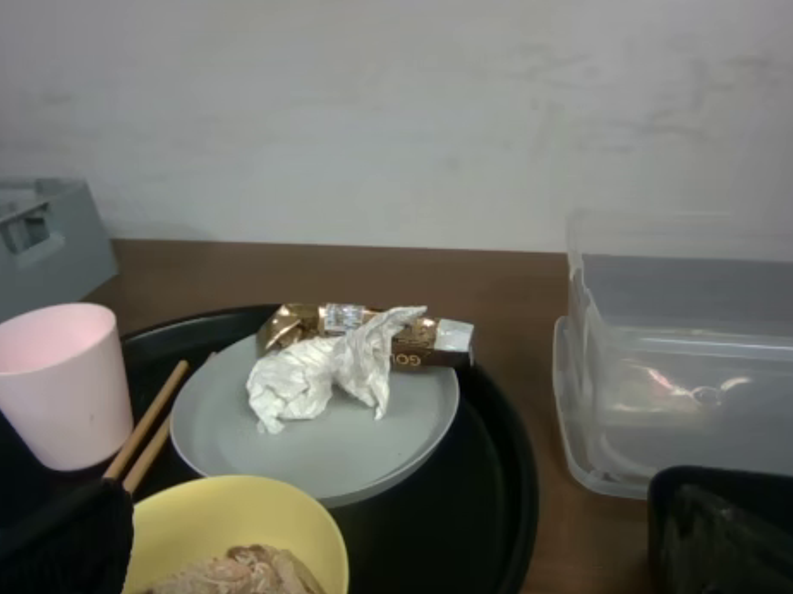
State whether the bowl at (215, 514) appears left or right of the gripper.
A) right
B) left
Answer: B
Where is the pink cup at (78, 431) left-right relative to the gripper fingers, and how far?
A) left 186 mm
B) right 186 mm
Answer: A
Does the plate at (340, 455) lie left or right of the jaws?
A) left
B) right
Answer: A
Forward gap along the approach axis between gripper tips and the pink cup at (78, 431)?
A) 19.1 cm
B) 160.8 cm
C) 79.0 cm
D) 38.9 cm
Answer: A
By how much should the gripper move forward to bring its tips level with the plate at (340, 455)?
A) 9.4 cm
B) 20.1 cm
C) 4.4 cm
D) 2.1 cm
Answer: B
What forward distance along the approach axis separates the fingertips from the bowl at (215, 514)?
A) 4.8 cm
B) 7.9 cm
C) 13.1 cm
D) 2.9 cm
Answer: C
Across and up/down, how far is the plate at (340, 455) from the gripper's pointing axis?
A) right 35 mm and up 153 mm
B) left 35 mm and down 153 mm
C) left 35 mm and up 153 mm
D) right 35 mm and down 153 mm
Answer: B
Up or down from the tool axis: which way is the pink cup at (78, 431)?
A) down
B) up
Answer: A
